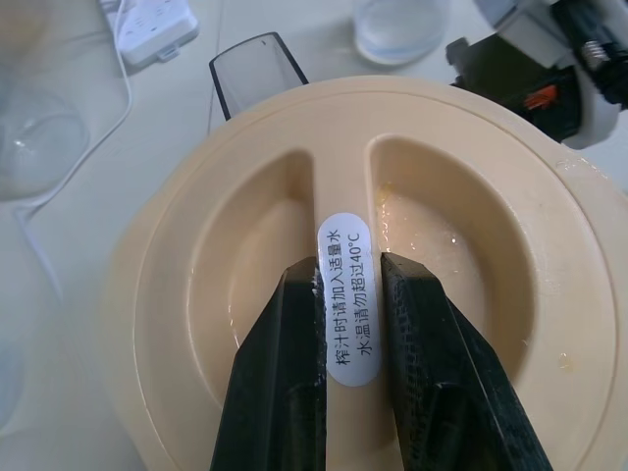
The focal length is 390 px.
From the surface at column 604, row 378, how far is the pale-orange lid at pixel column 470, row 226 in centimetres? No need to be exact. Around 5 centimeters.
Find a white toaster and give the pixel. This photo doesn't show any white toaster.
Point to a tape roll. I can't find the tape roll in this picture.
